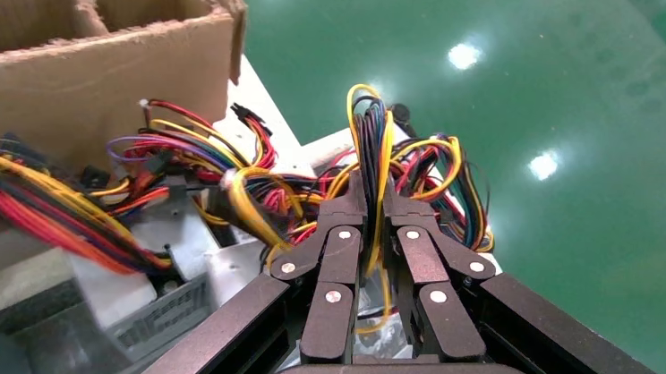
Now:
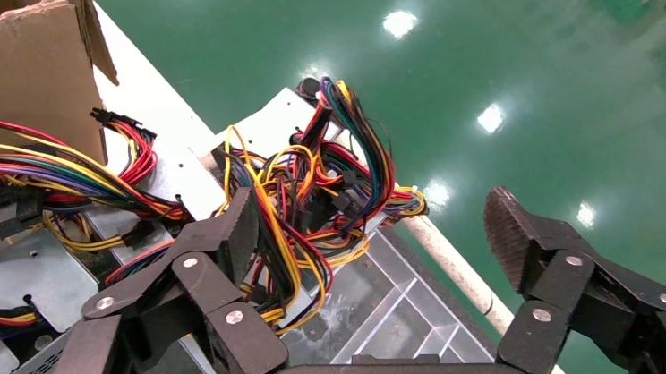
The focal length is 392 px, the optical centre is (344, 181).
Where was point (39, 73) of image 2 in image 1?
[194, 69]
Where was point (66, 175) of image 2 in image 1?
[216, 157]
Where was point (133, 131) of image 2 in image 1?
[259, 127]
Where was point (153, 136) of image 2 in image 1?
[270, 135]
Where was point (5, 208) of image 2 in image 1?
[176, 176]
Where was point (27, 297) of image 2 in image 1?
[167, 246]
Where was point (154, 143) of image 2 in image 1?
[272, 140]
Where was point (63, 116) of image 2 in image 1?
[197, 106]
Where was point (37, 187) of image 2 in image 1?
[190, 161]
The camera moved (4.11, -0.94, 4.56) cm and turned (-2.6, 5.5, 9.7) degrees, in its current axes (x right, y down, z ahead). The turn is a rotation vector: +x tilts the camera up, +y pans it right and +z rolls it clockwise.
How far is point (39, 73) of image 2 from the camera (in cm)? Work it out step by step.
Match in image 1: (194, 69)
Lens distortion: small
With the camera's turn undone = (194, 69) rotated by (2.6, -5.5, -9.7) degrees = (127, 76)
Shift in x = 127 - 39 = 88 px
Pixels from centre = 127 - 344 = -217 px
Depth = (focal length * move right - pixels from centre * move ahead) / shift = (392 * 4.11 - (-217) * 4.56) / 88 = (1611.12 - (-989.52)) / 88 = 2600.64 / 88 = 29.6 cm
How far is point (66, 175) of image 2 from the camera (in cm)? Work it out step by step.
Match in image 1: (216, 157)
Lens distortion: small
With the camera's turn undone = (216, 157) rotated by (2.6, -5.5, -9.7) degrees = (169, 164)
Shift in x = 169 - 66 = 103 px
Pixels from centre = 169 - 344 = -175 px
Depth = (focal length * move right - pixels from centre * move ahead) / shift = (392 * 4.11 - (-175) * 4.56) / 103 = (1611.12 - (-798)) / 103 = 2409.12 / 103 = 23.4 cm
